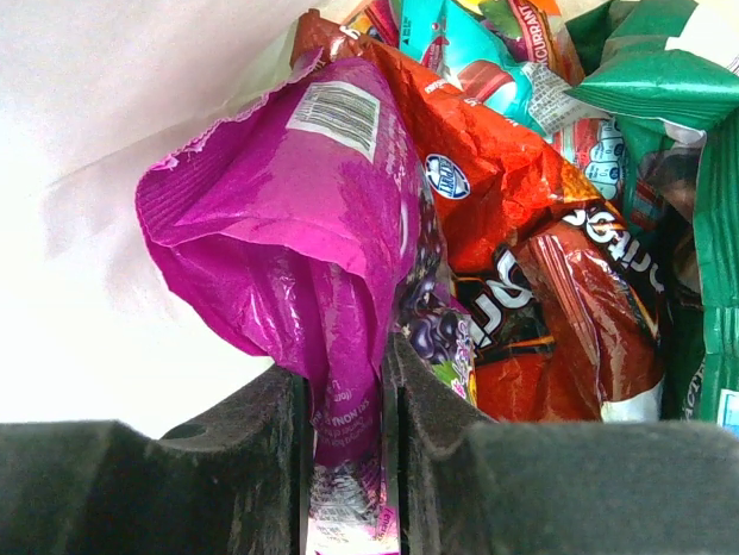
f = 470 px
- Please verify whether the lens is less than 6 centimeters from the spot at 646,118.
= No
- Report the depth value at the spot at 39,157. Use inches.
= 9.6
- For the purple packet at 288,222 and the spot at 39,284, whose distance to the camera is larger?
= spot at 39,284
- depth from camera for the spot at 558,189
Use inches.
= 6.5
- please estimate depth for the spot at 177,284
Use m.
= 0.109
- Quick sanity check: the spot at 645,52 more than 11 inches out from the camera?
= No
